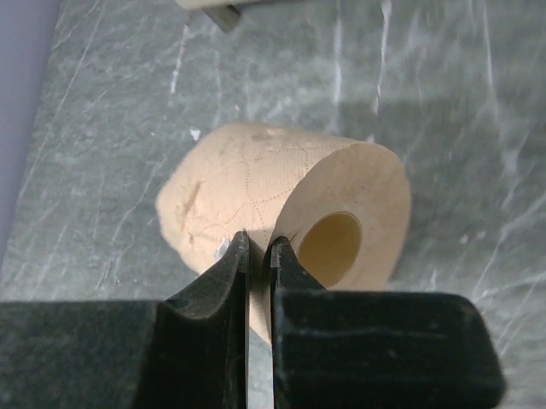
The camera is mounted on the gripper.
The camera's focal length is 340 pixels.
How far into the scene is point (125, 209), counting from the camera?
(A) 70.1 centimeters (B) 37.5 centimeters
(B)
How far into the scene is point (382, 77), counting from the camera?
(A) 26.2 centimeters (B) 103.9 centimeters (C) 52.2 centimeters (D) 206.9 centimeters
(A)
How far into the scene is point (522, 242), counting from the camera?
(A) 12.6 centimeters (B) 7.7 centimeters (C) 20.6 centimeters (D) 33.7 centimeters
(C)
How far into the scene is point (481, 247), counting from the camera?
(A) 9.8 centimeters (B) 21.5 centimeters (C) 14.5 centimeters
(B)
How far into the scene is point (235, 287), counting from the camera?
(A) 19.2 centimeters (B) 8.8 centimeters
(B)
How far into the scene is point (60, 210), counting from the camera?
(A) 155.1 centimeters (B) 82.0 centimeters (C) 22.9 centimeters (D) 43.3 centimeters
(D)
